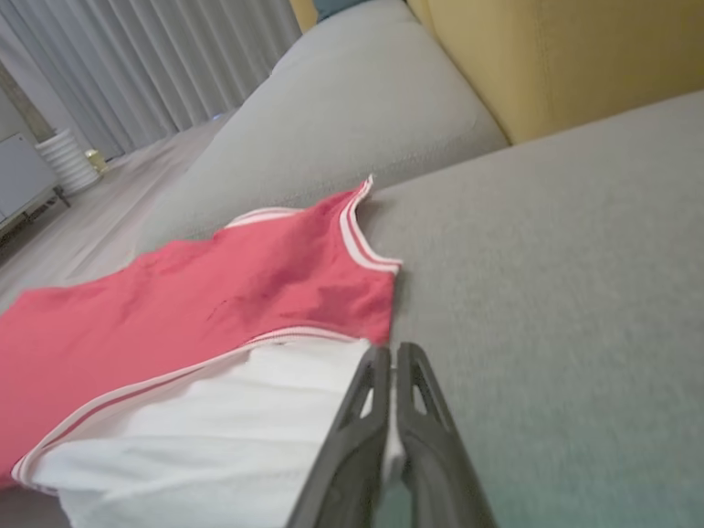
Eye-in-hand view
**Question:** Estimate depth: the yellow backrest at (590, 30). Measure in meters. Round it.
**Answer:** 0.43 m.

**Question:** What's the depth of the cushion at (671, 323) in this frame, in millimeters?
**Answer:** 167 mm.

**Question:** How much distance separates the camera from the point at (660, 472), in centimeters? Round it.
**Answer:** 13 cm.

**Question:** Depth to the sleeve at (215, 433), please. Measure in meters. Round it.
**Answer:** 0.15 m.

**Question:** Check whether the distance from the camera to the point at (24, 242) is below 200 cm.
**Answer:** Nope.

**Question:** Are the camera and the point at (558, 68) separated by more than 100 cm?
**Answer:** Nope.

